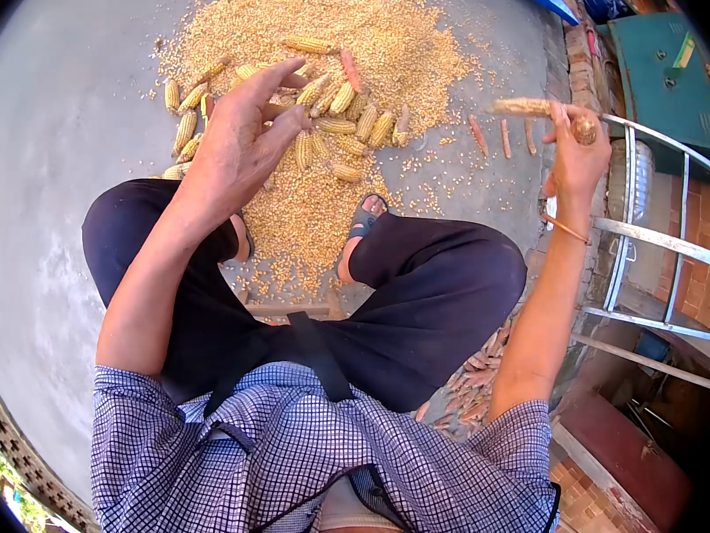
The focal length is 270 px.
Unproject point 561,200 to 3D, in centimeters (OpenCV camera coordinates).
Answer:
(22.6, -7.0, 23.0)

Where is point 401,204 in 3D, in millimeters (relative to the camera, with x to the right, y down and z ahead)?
(130, -173, 745)

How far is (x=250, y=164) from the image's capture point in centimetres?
16.1

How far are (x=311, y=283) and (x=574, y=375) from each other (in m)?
1.560

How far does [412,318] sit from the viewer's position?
0.364m

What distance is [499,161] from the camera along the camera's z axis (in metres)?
0.775

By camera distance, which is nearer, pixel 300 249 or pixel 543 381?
pixel 543 381

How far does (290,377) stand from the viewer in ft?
1.055

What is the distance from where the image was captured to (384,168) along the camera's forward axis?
707 mm

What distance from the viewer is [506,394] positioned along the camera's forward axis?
284 millimetres

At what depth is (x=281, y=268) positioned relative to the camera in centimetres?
72.6

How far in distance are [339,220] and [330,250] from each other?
0.084m

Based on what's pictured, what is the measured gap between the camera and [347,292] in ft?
2.534

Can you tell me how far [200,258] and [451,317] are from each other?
1.101 feet

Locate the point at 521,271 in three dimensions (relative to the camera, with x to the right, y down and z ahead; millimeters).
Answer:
(221, 7, 314)

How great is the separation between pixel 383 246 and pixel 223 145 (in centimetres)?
41.0

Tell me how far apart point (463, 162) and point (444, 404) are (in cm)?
97.3

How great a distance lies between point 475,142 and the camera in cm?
73.5

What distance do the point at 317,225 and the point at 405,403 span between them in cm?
48.9
